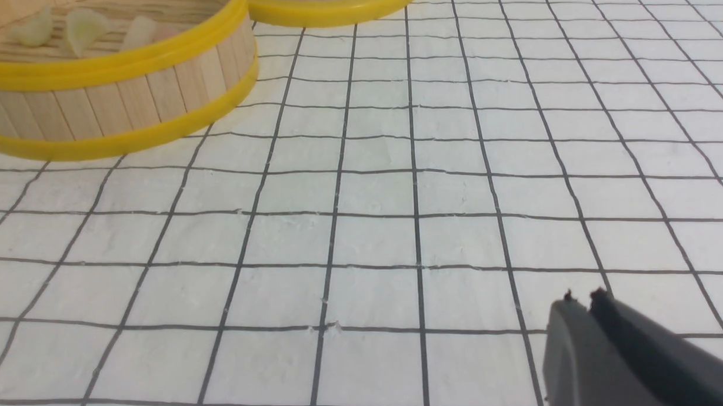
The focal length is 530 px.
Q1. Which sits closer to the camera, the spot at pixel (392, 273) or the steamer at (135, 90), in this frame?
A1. the spot at pixel (392, 273)

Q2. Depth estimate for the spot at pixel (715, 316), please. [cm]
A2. about 26.4 centimetres

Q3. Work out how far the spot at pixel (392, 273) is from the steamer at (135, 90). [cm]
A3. about 20.8 centimetres

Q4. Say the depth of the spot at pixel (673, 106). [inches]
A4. about 16.2 inches

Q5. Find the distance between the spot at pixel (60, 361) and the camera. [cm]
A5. about 25.3 centimetres

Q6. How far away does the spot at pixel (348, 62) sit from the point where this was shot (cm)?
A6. about 47.2 centimetres

